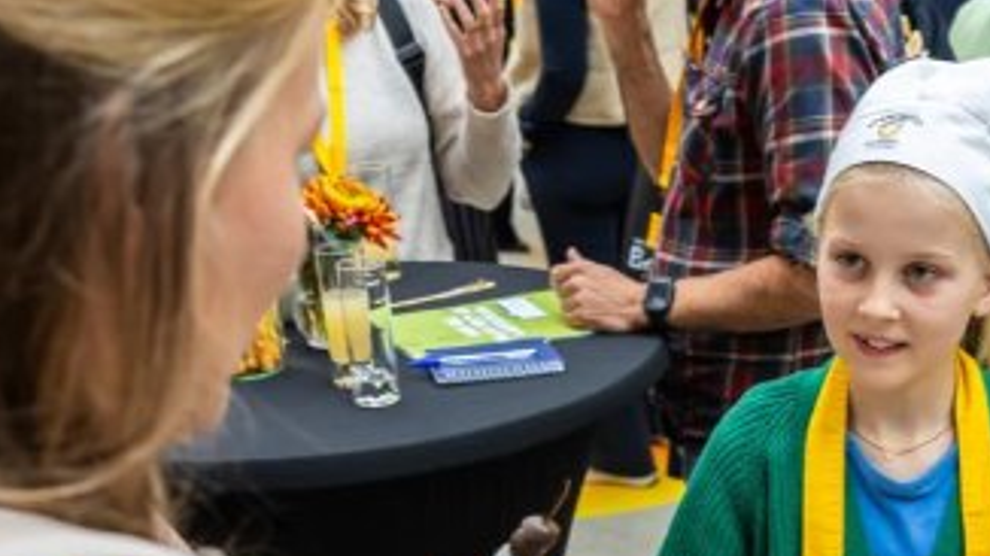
> Based on this photo, what's the distance between the orange flower bouquet located at <338, 238> and the yellow lanyard located at <699, 53>?
A) 43 cm
B) 12 cm
C) 23 cm
A
> The orange flower bouquet located at <338, 238> — depth?
A) 399 cm
B) 195 cm
C) 95 cm
B
> How far back from the lens is the yellow lanyard located at <699, 53>?
A) 217 cm
B) 337 cm
A
